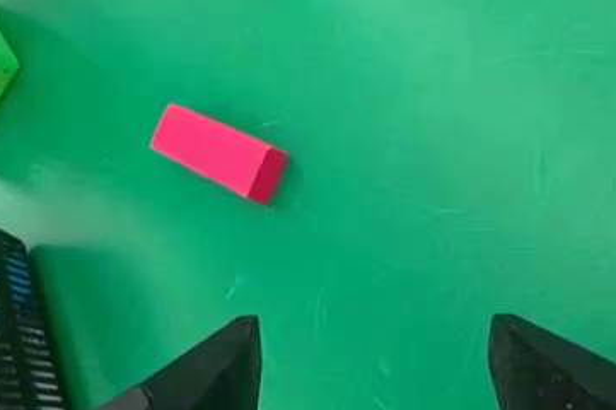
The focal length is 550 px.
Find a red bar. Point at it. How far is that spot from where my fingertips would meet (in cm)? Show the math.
Where the fingertips would meet: pixel (373, 337), depth: about 10.9 cm
Red bar: pixel (219, 154), depth: about 23.9 cm
Forward = object depth - fingertip depth = 23.9 - 10.9 = 13.0 cm
Right of the fingertips: about -5.4 cm
Down from the fingertips: about -5.7 cm
Total distance = sqrt(forward^2 + right^2 + down^2) = sqrt(13.0^2 + (-5.4)^2 + (-5.7)^2) = 15.2 cm
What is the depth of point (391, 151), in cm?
21.5
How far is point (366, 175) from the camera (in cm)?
22.0
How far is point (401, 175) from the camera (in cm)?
21.1
